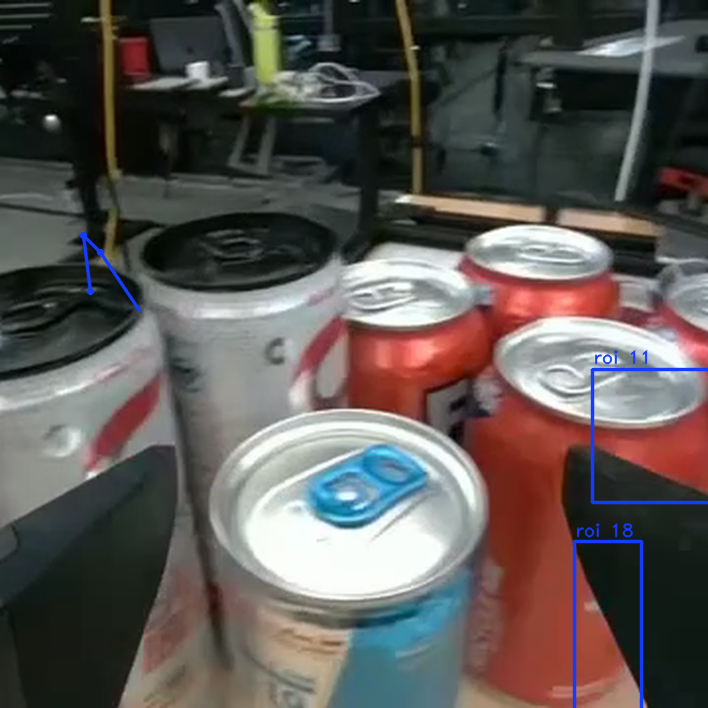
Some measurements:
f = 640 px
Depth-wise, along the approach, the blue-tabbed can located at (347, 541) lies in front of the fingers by 8 mm.
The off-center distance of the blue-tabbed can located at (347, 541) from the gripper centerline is 2 mm left.
